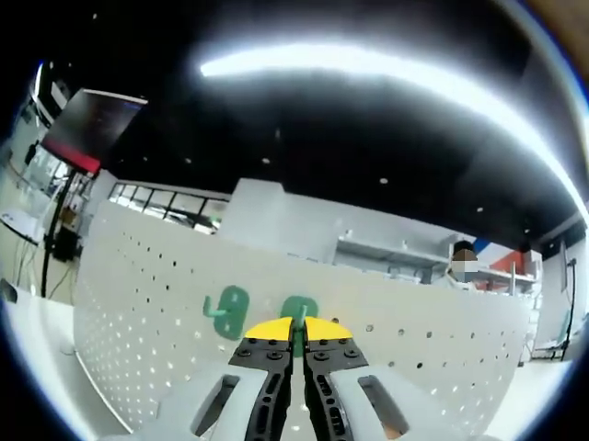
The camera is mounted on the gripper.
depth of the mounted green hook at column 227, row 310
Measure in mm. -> 136 mm.
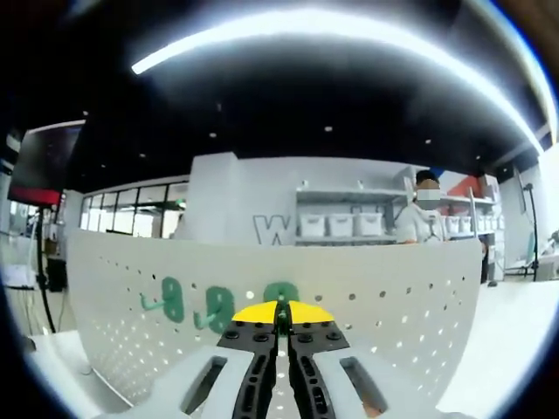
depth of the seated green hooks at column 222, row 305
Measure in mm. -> 132 mm.
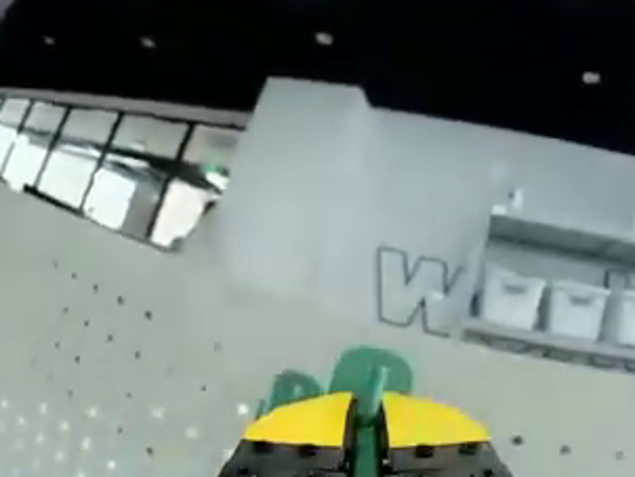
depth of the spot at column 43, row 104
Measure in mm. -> 4550 mm.
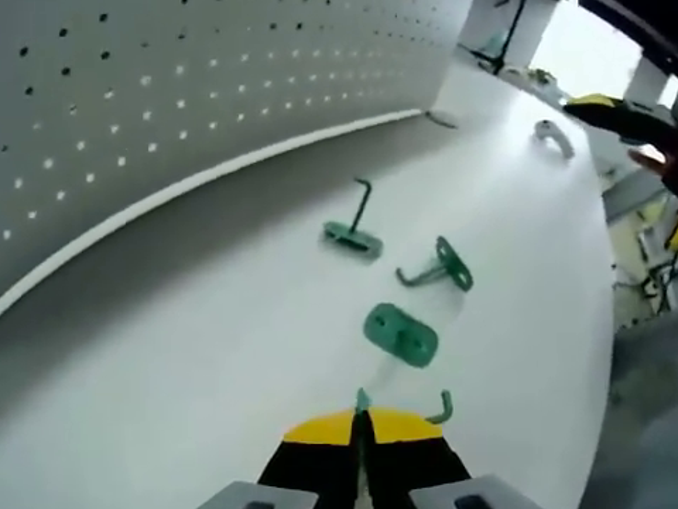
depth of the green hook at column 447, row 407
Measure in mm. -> 143 mm.
